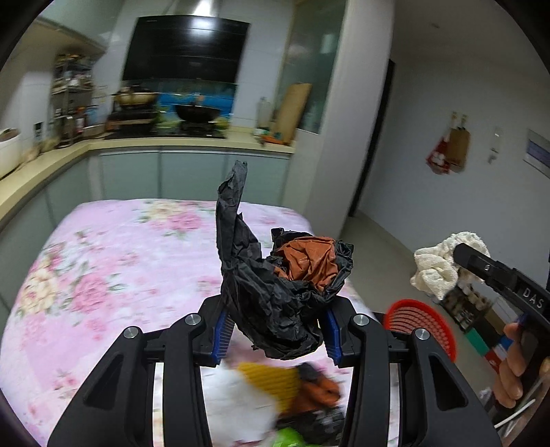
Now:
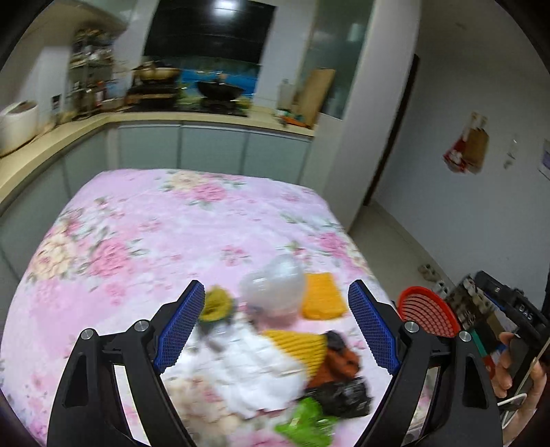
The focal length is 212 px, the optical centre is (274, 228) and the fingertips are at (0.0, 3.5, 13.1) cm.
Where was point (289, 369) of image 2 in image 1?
[262, 402]
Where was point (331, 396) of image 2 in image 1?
[310, 425]
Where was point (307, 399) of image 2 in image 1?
[286, 429]
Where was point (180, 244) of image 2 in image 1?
[157, 277]
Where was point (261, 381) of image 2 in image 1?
[236, 414]
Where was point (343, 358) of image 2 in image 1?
[321, 387]
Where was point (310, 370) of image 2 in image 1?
[282, 403]
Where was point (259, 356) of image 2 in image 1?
[232, 390]
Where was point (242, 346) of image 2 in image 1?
[215, 381]
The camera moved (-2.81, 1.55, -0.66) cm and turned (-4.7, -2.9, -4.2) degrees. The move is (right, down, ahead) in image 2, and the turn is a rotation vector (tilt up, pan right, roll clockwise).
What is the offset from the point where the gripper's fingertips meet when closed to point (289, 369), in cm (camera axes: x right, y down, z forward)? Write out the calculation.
Match in image 1: (262, 402)
Lens distortion: too large to triangulate
Depth ≈ 16.7 cm
Right of the camera ≈ 1.4 cm
Down from the camera ≈ 13.1 cm
Offset = (right, down, depth) - fingertips = (1.4, 13.1, 16.7) - (0.0, 3.5, 13.1) = (1.4, 9.6, 3.6) cm
Between the fingers? no
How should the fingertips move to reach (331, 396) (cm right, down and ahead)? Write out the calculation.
Match in image 1: (310, 425)
Lens distortion: too large to triangulate
Depth ≈ 15.2 cm
Right of the camera ≈ 5.5 cm
Down from the camera ≈ 16.2 cm
Offset = (right, down, depth) - fingertips = (5.5, 16.2, 15.2) - (0.0, 3.5, 13.1) = (5.5, 12.7, 2.1) cm
Between the fingers? no
